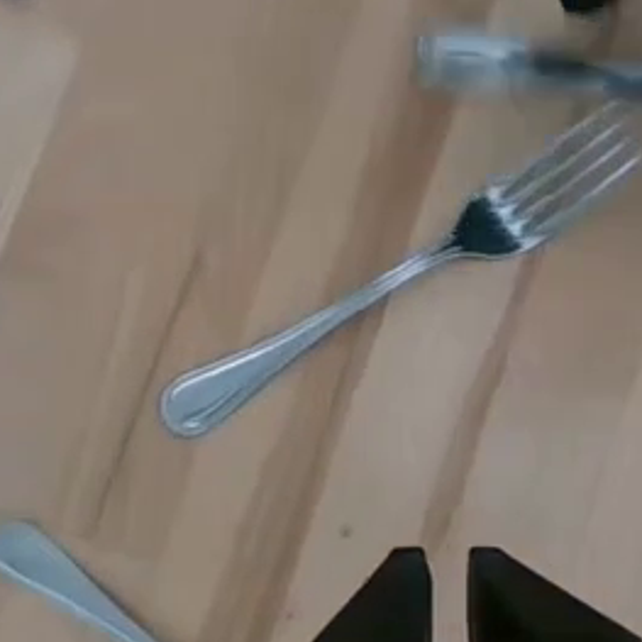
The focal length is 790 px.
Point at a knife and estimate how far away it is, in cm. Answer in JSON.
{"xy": [469, 62], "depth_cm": 29.3}
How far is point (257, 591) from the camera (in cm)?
27.8
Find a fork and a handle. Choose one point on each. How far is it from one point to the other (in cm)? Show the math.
Fork: pixel (528, 203), depth: about 28.9 cm
Handle: pixel (213, 389), depth: about 28.1 cm
Difference in the image plane: about 13.3 cm
Depth difference = 28.9 - 28.1 = 0.8 cm
Straight-line distance = sqrt(difference in the image plane^2 + depth difference^2) = sqrt(13.3^2 + 0.8^2) = 13.3 cm
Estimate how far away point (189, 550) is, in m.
0.278
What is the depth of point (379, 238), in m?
0.288
